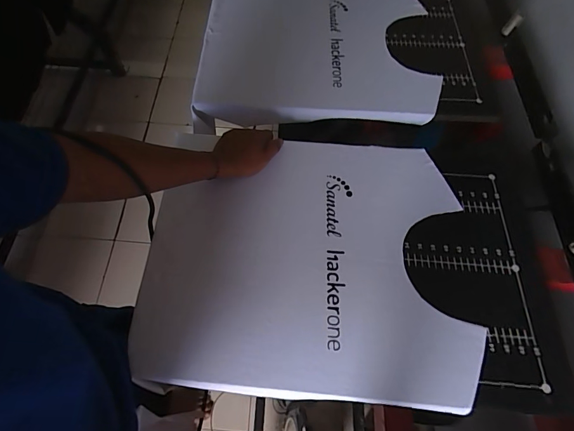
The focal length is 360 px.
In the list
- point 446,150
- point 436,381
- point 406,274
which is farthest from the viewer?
point 446,150

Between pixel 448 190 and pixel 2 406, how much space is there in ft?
2.081

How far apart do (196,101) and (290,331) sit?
46.2 centimetres

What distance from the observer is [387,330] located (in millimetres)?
533

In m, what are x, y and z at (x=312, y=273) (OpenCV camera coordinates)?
(0.037, 0.087, 0.561)

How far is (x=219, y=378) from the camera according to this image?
0.494m

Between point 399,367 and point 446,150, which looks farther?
point 446,150

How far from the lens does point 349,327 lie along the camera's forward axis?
53.2cm

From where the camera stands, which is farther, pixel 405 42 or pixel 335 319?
pixel 405 42

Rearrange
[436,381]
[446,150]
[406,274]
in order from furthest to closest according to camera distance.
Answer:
[446,150] → [406,274] → [436,381]

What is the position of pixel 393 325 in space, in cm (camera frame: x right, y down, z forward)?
(14.8, 15.3, 53.7)

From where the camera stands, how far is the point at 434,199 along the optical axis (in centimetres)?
63.0

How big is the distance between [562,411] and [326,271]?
0.336 metres

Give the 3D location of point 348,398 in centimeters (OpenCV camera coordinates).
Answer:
(7.7, 23.5, 49.5)

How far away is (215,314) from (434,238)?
0.361 metres

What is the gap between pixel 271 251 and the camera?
1.895ft

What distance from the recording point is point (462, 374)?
518 mm

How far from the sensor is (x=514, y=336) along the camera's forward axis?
54.6cm

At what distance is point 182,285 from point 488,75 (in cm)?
74.8

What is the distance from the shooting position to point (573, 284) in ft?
2.027

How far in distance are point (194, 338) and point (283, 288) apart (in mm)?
145

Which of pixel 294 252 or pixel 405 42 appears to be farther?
pixel 405 42

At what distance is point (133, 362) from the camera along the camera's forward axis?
486mm
